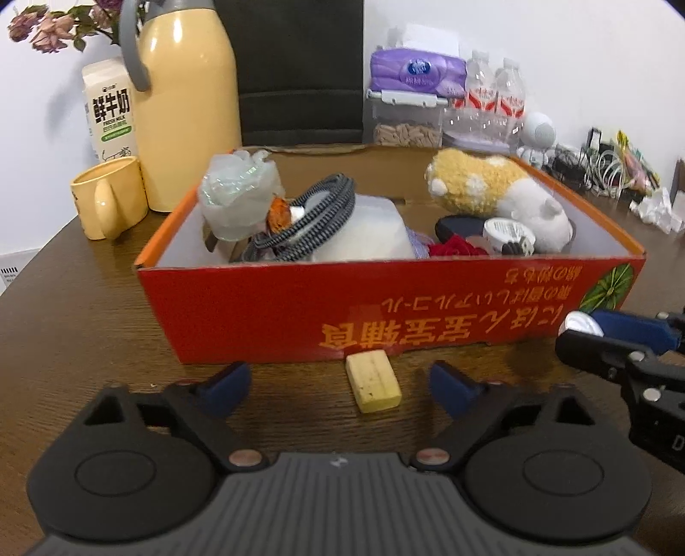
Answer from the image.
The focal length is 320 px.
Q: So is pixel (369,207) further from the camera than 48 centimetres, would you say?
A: Nope.
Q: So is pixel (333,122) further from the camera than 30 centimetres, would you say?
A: Yep.
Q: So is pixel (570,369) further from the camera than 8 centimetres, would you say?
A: Yep.
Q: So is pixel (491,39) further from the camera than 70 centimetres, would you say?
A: Nope.
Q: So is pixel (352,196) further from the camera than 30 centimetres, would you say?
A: Nope.
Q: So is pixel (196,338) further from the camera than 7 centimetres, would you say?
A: Yep.
